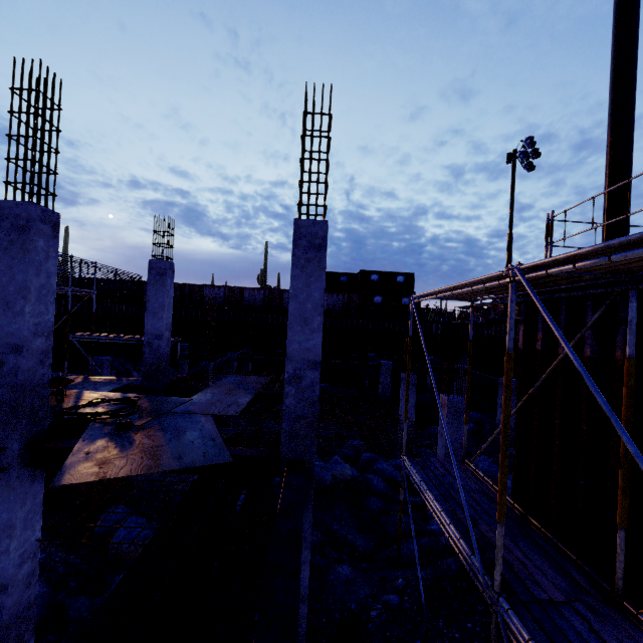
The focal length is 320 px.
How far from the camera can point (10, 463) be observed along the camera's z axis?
5.39 m

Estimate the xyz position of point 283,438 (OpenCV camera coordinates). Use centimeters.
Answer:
(-65, 201, 551)

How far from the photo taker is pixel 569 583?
418 cm

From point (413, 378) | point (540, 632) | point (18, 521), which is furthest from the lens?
point (413, 378)

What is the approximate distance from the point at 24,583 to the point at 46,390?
11.1 ft

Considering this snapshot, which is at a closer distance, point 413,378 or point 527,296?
point 527,296

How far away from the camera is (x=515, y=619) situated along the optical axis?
350 centimetres

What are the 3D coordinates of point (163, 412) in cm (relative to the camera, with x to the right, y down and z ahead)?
(-371, 213, 753)

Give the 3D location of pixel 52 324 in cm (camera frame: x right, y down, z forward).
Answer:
(-500, 5, 598)

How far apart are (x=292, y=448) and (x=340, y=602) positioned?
3.88m

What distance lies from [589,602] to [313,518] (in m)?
7.32

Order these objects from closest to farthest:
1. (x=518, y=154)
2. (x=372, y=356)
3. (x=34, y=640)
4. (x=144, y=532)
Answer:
(x=34, y=640), (x=144, y=532), (x=518, y=154), (x=372, y=356)

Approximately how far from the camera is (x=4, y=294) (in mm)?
5406

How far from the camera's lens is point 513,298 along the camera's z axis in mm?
3865

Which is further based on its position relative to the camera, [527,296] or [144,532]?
[144,532]

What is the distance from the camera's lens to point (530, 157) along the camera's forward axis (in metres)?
21.9

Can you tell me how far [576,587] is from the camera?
13.5 feet

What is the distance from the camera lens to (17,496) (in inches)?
215

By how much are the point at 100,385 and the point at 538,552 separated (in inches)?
459

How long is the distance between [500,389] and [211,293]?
24721 millimetres

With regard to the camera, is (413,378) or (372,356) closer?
(413,378)

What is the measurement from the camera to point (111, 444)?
18.7 ft

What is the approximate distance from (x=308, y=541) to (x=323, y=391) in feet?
56.3
